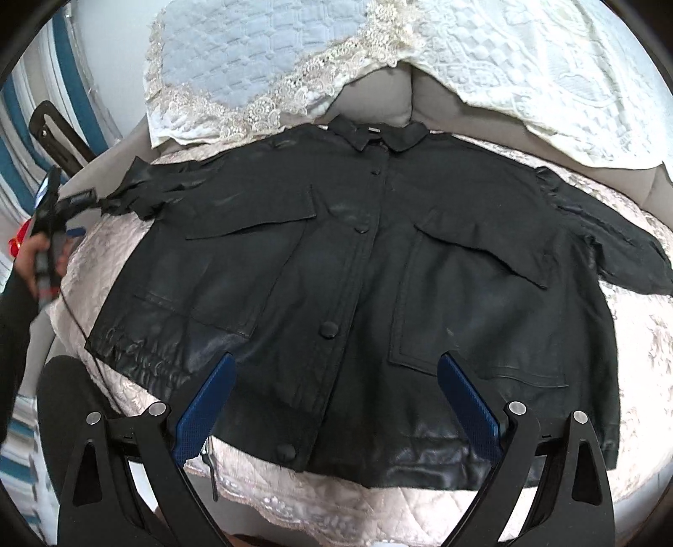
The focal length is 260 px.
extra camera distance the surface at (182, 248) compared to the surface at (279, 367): 76 mm
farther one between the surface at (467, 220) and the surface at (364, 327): the surface at (467, 220)
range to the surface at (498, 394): 70 mm
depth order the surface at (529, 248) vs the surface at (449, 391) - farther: the surface at (529, 248)
